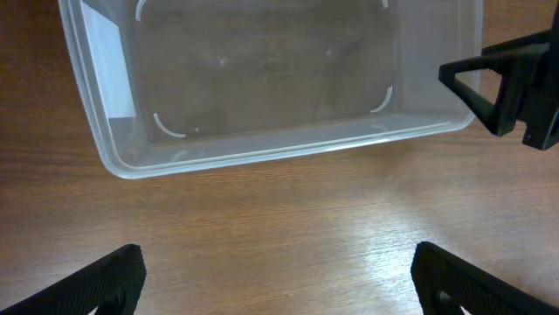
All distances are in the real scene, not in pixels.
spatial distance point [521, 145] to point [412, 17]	0.246 m
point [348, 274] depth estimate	0.374 m
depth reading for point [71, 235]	0.297 m
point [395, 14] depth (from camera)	0.333 m
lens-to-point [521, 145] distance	0.401 m
